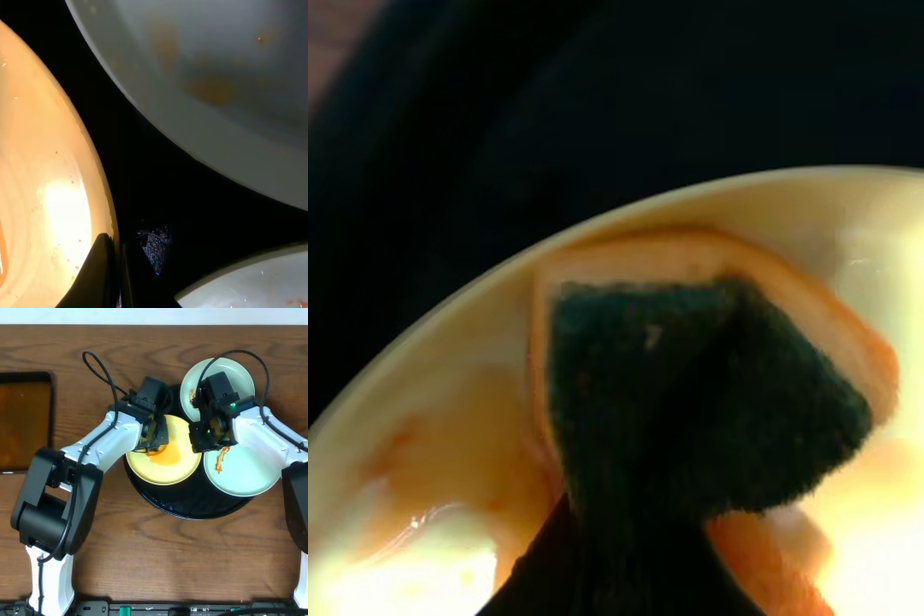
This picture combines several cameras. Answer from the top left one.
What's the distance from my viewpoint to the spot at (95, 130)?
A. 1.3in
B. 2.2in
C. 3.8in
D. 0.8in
C.
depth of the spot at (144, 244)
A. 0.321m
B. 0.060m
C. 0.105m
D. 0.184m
C.
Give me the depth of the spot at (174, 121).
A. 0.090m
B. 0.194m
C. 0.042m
A.
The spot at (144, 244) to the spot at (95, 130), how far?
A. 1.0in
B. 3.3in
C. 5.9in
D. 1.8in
D.
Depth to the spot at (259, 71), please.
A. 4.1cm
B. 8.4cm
B.
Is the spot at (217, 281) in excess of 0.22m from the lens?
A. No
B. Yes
A.
